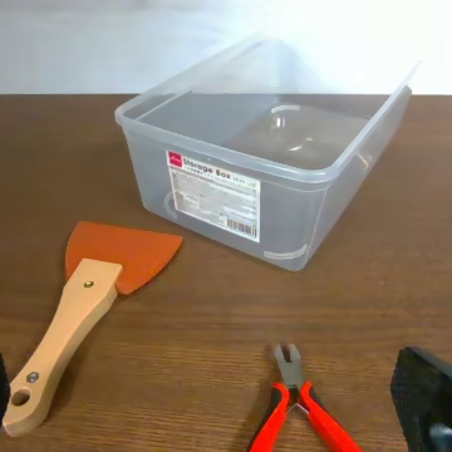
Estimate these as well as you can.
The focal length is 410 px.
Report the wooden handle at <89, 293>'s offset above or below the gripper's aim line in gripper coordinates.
Move the gripper 3.9 inches down.
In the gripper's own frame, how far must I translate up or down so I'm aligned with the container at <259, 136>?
The gripper should go 1.8 inches down.
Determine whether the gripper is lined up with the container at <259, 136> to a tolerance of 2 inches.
No.
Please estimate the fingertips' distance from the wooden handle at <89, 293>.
My estimate: 8.4 inches.
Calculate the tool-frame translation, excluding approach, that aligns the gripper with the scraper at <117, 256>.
It's 2.7 inches to the left and 3.7 inches down.
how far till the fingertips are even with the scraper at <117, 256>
8.5 inches forward.
